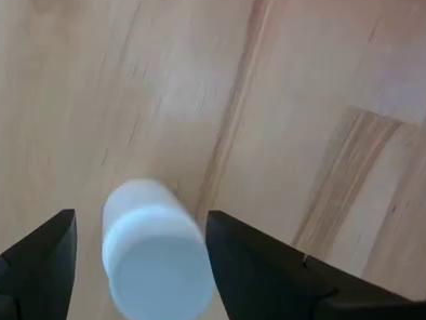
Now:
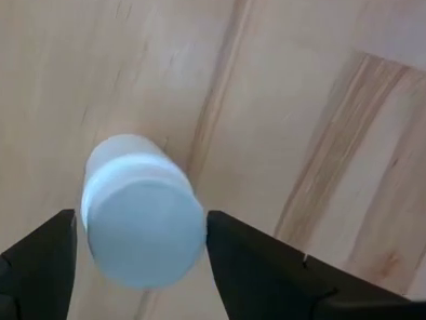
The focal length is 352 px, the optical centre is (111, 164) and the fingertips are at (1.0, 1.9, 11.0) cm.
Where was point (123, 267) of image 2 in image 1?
[141, 309]
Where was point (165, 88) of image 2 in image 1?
[178, 136]
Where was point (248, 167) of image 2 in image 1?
[254, 209]
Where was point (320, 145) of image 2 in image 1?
[321, 192]
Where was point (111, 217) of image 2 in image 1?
[130, 263]
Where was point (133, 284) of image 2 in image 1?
out of view
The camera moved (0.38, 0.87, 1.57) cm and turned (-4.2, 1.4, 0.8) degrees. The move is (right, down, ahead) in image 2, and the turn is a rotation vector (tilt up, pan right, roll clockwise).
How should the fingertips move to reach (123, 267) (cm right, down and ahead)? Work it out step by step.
Match in image 1: (141, 309)
Lens distortion: small
With the camera's turn undone = (141, 309) rotated by (4.2, -1.4, -0.8) degrees = (133, 279)
Shift in y = 279 - 267 = 12 px
Pixels from centre = 279 - 164 = 115 px
Depth = (focal length * move down - pixels from centre * move ahead) / shift = (352 * 0.87 - 115 * 1.57) / 12 = (306.24 - 180.55) / 12 = 125.69 / 12 = 10.5 cm
Right of the camera = (x - centre x) * depth / focal length = (123 - 111) * 10.5 / 352 = 0.4 cm
Down from the camera = (y - centre y) * depth / focal length = (267 - 164) * 10.5 / 352 = 3.1 cm
Offset = (right, down, depth) - fingertips = (0.4, 3.1, 10.5) - (1.0, 1.9, 11.0) = (-0.6, 1.2, -0.5) cm
Would closing now pinch that exact spot? yes
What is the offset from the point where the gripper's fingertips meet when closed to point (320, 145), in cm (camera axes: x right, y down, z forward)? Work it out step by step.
Match in image 1: (321, 192)
Lens distortion: small
With the camera's turn undone = (321, 192) rotated by (4.2, -1.4, -0.8) degrees = (309, 163)
Shift in y = 163 - 145 = 18 px
Pixels from centre = 163 - 164 = -1 px
Depth = (focal length * move down - pixels from centre * move ahead) / shift = (352 * 0.87 - (-1) * 1.57) / 18 = (306.24 - (-1.57)) / 18 = 307.81 / 18 = 17.1 cm
Right of the camera ≈ 10.3 cm
Down from the camera ≈ -1.0 cm
Offset = (right, down, depth) - fingertips = (10.3, -1.0, 17.1) - (1.0, 1.9, 11.0) = (9.3, -2.9, 6.1) cm
Would closing now pinch that exact spot? no
